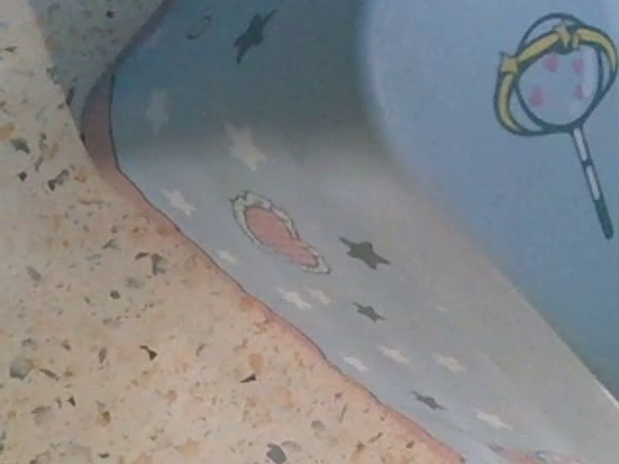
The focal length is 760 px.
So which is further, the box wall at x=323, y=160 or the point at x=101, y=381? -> point at x=101, y=381
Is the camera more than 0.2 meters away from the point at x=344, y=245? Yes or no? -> No
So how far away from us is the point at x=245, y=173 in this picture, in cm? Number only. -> 9.2
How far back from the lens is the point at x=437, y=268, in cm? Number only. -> 8.3
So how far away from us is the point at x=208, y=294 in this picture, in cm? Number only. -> 14.0
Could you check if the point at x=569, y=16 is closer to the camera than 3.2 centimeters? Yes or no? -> No
